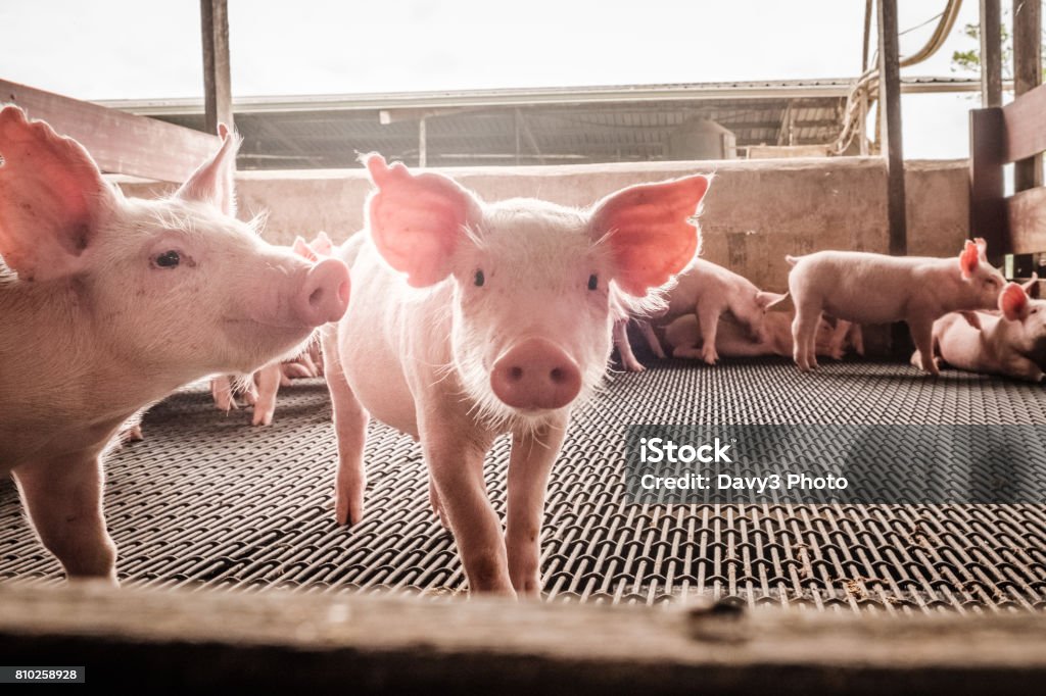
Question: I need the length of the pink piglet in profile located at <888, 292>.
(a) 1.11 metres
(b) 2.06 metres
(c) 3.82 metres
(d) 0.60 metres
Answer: d

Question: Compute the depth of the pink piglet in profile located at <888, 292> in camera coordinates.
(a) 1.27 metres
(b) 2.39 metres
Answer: b

